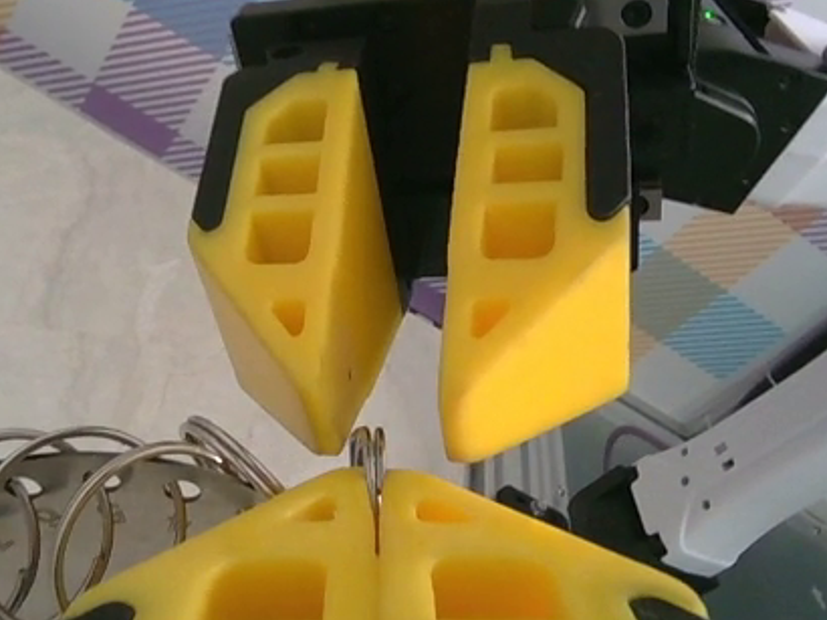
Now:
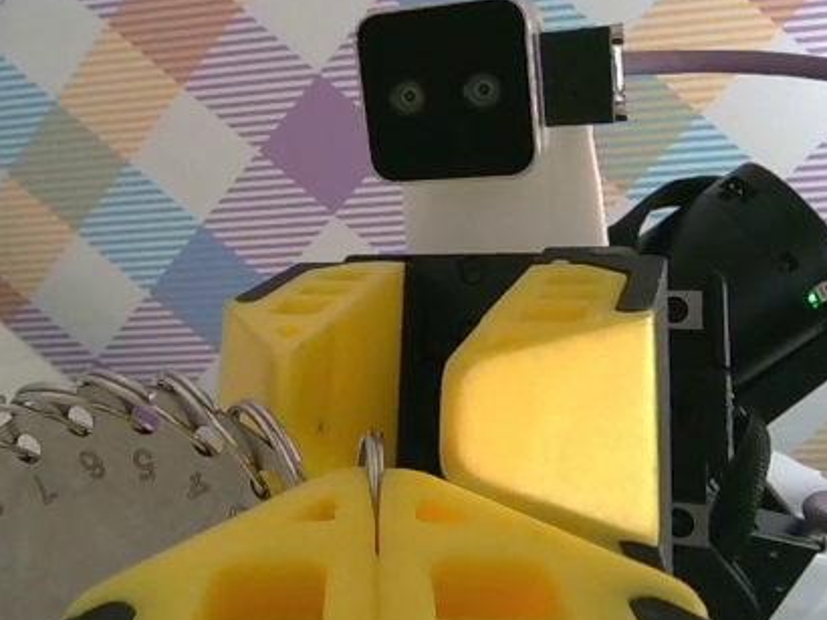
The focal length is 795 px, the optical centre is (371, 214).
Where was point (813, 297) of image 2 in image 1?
moved
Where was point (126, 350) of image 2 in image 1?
[121, 69]
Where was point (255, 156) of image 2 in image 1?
out of view
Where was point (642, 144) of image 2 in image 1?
out of view
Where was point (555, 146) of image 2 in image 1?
moved
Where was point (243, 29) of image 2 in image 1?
out of view
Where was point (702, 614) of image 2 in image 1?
on the gripper
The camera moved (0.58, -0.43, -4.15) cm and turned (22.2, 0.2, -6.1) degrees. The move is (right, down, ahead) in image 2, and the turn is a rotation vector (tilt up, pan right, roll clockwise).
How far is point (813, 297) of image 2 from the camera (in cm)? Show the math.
In image 1: it moved, so can't triangulate
Depth by eye: about 23.1 cm
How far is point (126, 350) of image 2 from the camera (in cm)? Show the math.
In image 1: (121, 69)
Lens distortion: small
Without the rotation = (121, 69) rotated by (-22.2, -0.2, 6.1) degrees = (118, 354)
Shift in x = 118 - 126 = -8 px, too small to triangulate
Depth by eye: about 76.2 cm
